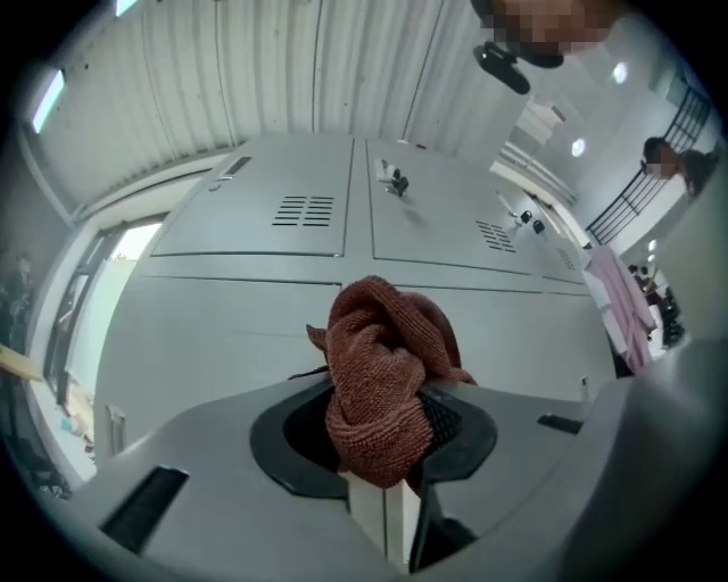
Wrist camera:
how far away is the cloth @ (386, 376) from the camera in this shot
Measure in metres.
Somewhere near 0.079 m.

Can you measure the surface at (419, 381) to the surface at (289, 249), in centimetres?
About 16.0 cm.

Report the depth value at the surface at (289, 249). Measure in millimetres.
Somewhere near 162 mm.

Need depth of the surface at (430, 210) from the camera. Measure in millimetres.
It's 233 mm away.

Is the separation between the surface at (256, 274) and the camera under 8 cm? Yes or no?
no

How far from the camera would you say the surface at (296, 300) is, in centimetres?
I'd say 13.9 cm.

